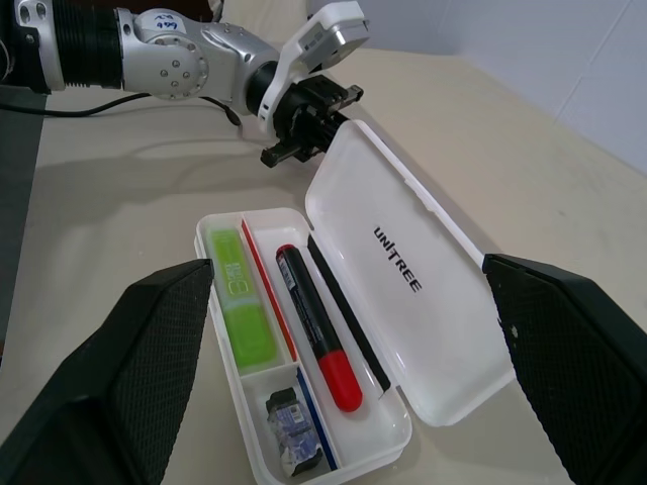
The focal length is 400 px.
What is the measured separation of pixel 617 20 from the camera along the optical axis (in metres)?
0.61

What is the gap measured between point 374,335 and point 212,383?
0.348 feet

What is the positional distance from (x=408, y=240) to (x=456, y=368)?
80mm

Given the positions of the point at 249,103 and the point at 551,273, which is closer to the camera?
the point at 551,273

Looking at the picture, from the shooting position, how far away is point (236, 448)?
0.21 metres

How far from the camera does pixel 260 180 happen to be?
15.29 inches

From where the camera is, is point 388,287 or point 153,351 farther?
point 388,287

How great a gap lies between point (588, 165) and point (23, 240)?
684 millimetres

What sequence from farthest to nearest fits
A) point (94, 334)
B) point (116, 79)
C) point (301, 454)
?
point (116, 79) > point (301, 454) > point (94, 334)

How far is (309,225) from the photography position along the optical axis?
1.143ft

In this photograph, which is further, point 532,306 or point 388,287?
point 388,287

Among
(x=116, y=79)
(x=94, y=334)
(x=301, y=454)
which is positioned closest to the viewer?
(x=94, y=334)

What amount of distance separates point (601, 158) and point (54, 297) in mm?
720

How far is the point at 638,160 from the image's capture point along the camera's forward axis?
0.61 metres

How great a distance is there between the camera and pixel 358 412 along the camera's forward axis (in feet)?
0.76

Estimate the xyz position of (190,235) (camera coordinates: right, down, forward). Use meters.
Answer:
(-0.102, -0.005, 0.321)

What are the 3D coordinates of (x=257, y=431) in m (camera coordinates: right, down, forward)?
(-0.033, 0.104, 0.217)

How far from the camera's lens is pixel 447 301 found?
0.23m

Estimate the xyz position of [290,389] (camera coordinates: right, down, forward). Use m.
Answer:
(-0.015, 0.085, 0.228)

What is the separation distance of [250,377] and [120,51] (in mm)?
243

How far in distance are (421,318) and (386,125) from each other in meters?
0.36

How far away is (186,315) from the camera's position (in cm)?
8.3

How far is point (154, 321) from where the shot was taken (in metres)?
0.07
